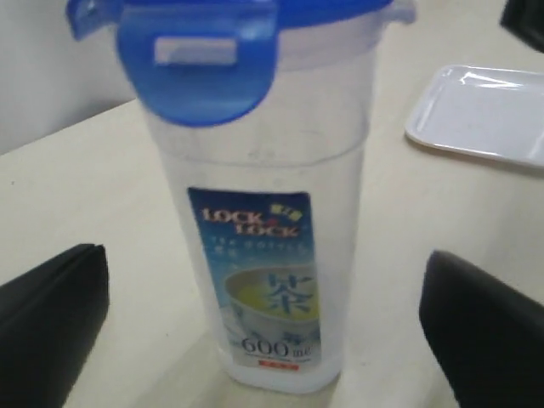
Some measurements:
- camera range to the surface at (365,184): 31 centimetres
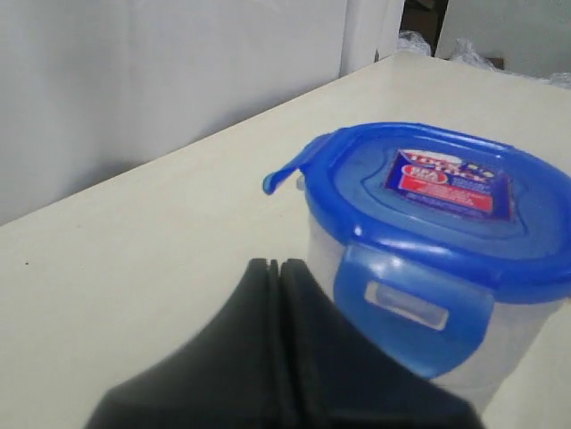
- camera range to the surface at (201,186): 44 centimetres
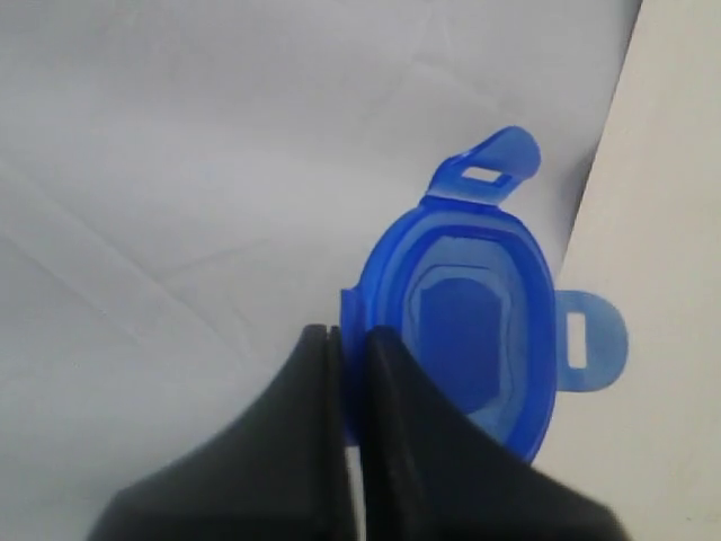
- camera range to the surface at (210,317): 35 centimetres
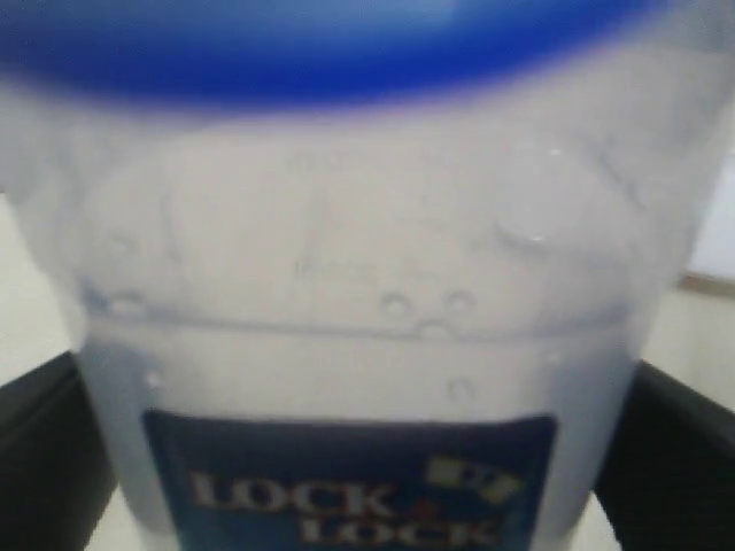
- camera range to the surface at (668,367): 22 centimetres
